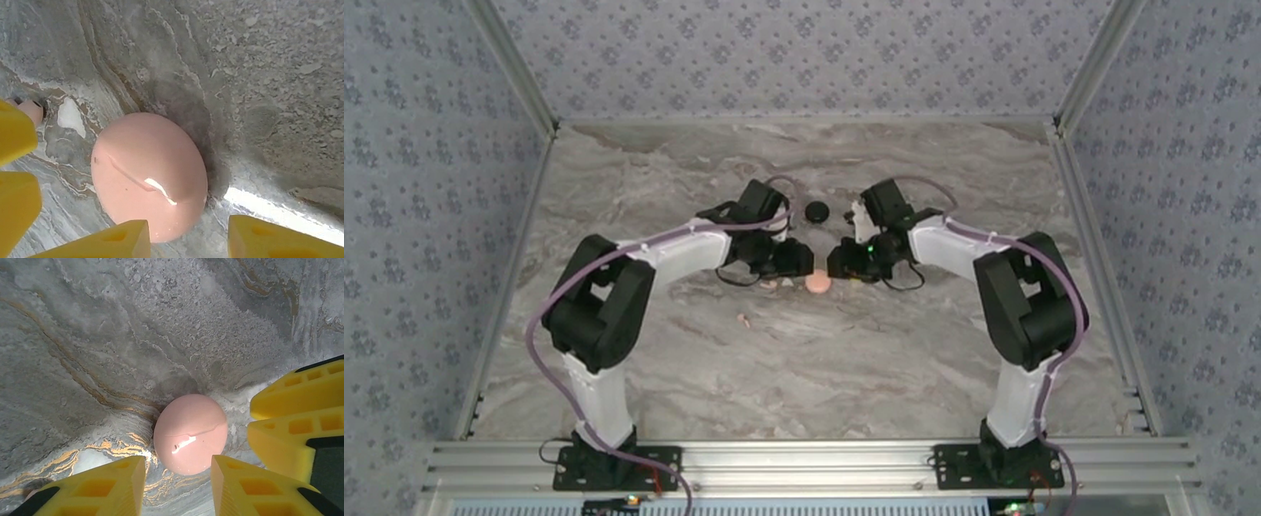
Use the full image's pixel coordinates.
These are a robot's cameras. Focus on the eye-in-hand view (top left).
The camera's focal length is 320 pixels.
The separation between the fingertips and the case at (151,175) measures 2 centimeters.
